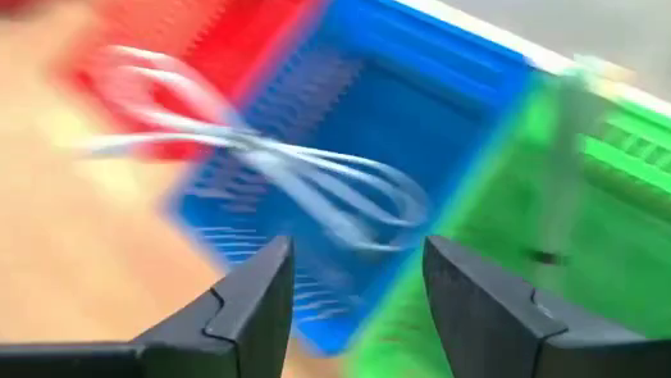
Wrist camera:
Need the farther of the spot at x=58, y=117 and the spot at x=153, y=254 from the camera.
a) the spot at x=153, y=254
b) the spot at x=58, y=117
b) the spot at x=58, y=117
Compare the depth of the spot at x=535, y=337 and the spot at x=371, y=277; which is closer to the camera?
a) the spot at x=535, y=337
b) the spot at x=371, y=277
a) the spot at x=535, y=337
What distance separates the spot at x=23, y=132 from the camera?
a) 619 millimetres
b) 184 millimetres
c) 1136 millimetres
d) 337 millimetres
d) 337 millimetres
